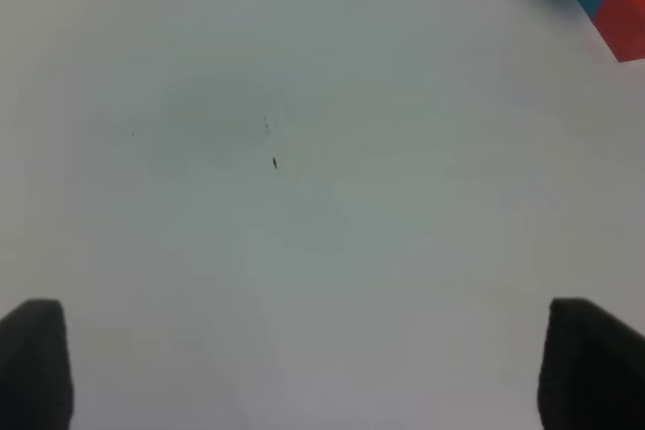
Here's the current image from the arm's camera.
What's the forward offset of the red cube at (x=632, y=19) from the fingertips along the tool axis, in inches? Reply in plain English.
The forward offset of the red cube at (x=632, y=19) from the gripper's fingertips along the approach axis is 13.4 in.

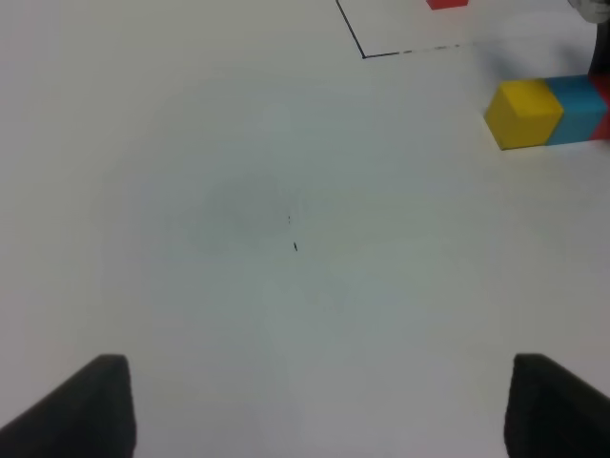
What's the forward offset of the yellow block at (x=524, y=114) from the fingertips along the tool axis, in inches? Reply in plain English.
The forward offset of the yellow block at (x=524, y=114) from the gripper's fingertips along the approach axis is 13.4 in.

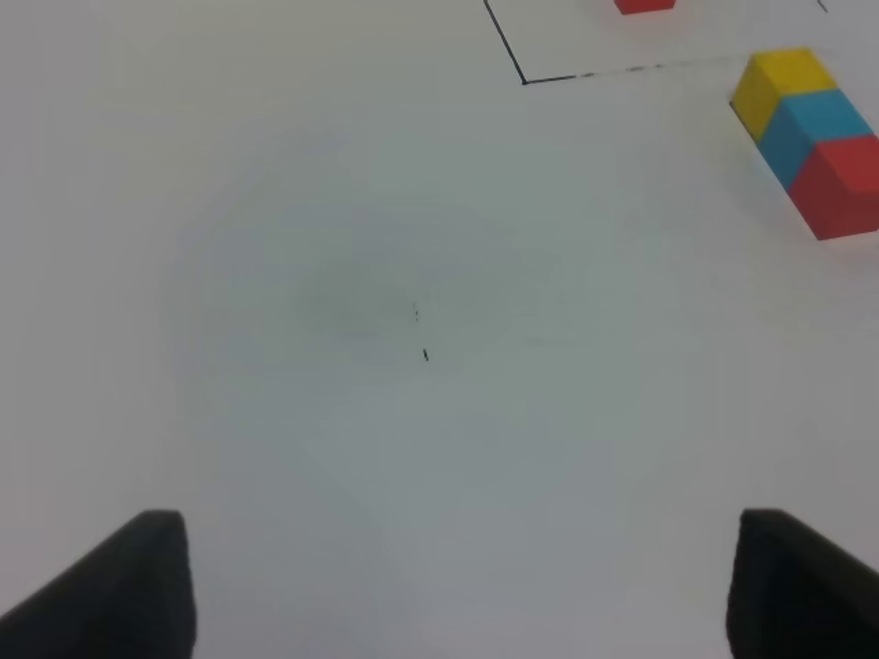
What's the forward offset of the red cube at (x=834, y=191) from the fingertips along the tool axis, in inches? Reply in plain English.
The forward offset of the red cube at (x=834, y=191) from the gripper's fingertips along the approach axis is 13.4 in.

